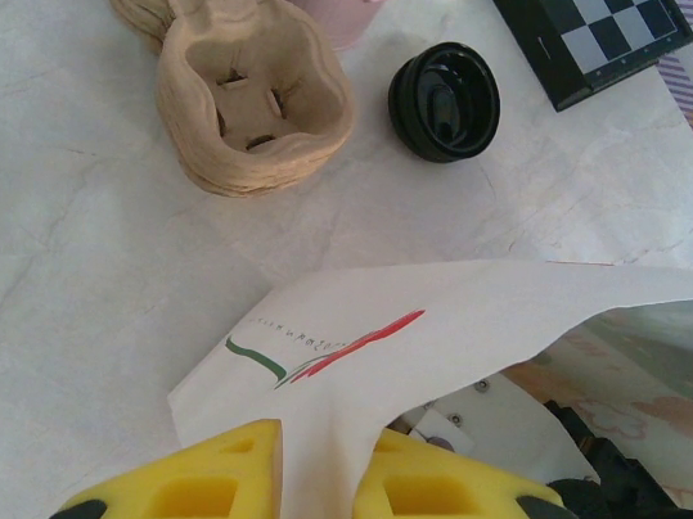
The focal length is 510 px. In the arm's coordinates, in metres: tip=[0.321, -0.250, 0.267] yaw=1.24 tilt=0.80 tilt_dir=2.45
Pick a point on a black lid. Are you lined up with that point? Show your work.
Black lid: pixel (444, 98)
Where the gripper would land if lowered straight down: (308, 445)
Error right in the picture ~ 0.196 m
Error up in the picture ~ 0.243 m
Picture right, in the arm's axes = (cos(yaw), sin(yaw)) = (cos(1.24), sin(1.24)) = (0.325, 0.946)
Picture up, in the arm's axes = (-sin(yaw), cos(yaw)) = (-0.946, 0.325)
Move = error right * picture right + error up * picture up = 0.196 * (0.325, 0.946) + 0.243 * (-0.946, 0.325) = (-0.166, 0.264) m
Goal = tip + move = (0.321, -0.250) + (-0.166, 0.264) = (0.155, 0.014) m
Distance to move = sqrt((-0.166)**2 + 0.264**2) = 0.312 m
Lined up (within 0.02 m)? 0.312 >= 0.02, so no
